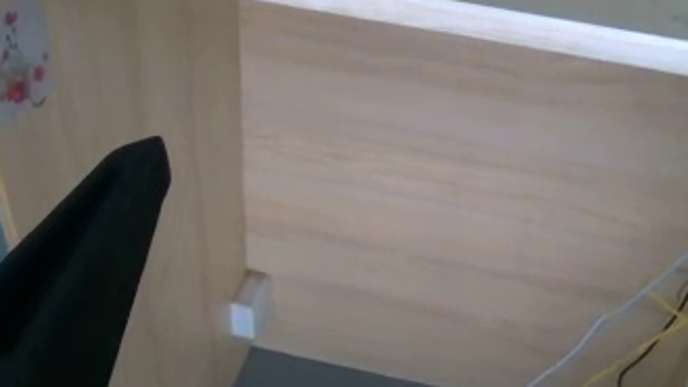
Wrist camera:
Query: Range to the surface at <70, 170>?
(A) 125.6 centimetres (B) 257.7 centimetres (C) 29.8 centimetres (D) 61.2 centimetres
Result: (D) 61.2 centimetres
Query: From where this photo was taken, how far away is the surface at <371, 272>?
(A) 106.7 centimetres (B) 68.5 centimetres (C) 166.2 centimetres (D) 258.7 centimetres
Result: (A) 106.7 centimetres
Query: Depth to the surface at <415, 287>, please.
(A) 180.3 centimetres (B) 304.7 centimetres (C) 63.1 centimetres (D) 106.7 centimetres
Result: (D) 106.7 centimetres
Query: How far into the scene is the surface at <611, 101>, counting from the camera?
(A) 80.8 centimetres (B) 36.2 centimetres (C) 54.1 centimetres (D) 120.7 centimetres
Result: (A) 80.8 centimetres
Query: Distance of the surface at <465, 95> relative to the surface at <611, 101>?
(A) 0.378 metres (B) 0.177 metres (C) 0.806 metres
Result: (B) 0.177 metres
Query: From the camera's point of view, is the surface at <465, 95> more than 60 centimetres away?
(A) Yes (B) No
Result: (A) Yes
